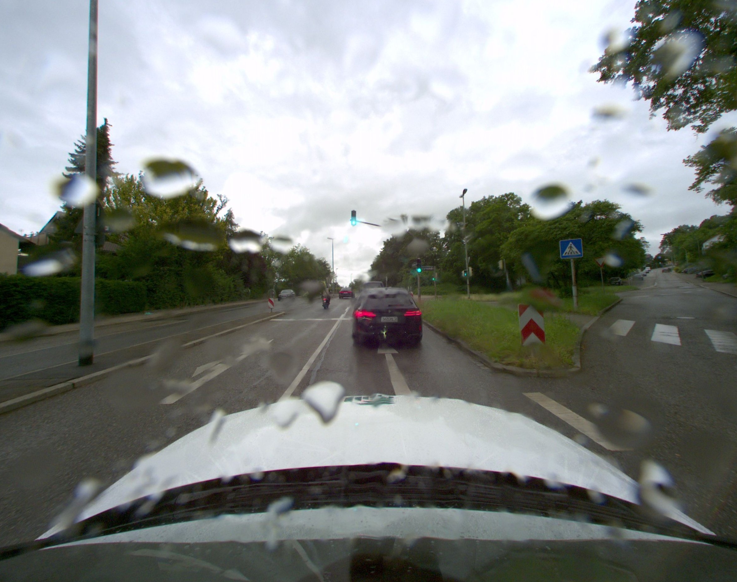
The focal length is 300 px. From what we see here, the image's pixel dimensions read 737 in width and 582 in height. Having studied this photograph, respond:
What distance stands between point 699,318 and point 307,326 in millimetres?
14121

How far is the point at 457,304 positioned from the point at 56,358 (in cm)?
1387

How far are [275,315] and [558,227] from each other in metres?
15.9

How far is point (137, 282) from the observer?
1930 cm

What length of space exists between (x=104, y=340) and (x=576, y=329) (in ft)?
47.5

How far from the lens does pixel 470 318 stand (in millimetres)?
9309

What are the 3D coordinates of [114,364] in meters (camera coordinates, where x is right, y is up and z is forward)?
(-4.98, -1.41, 5.90)

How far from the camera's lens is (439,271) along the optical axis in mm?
49487

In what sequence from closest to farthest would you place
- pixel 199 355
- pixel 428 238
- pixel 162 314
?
1. pixel 199 355
2. pixel 162 314
3. pixel 428 238

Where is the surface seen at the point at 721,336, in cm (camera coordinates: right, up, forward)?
(875, -111, 760)

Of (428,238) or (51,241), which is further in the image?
(428,238)

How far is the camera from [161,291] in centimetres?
2133

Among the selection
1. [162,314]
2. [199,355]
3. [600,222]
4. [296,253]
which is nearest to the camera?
[199,355]

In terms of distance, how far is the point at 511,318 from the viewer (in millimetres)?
5735

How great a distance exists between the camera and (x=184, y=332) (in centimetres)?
1112

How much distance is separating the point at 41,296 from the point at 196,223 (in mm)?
11889

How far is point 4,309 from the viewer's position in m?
11.8

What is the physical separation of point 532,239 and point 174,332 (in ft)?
56.3

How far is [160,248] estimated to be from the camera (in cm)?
2091

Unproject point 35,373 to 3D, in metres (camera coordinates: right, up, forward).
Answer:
(-5.94, -1.46, 5.36)

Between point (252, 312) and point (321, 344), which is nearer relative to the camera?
point (321, 344)

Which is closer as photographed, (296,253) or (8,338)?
(8,338)

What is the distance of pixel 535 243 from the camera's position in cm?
1584
